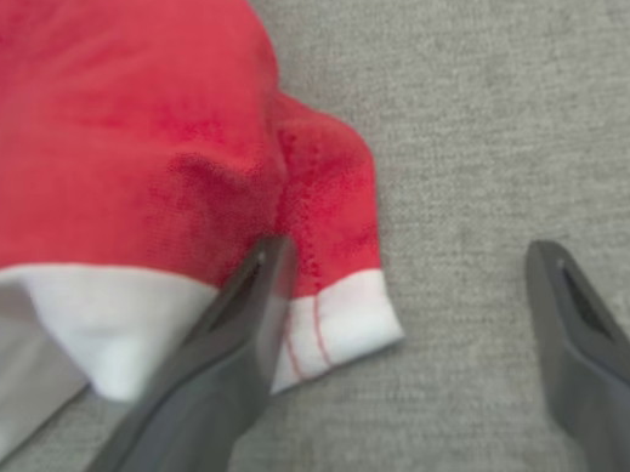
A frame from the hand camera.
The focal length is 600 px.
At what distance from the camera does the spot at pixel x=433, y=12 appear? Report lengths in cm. 13 cm.
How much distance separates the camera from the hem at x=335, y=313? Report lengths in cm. 10 cm.
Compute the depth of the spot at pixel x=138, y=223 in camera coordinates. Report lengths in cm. 8 cm.
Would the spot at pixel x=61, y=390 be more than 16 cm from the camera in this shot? No.
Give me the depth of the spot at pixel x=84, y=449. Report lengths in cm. 11 cm.
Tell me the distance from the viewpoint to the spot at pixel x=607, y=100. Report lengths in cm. 11 cm.
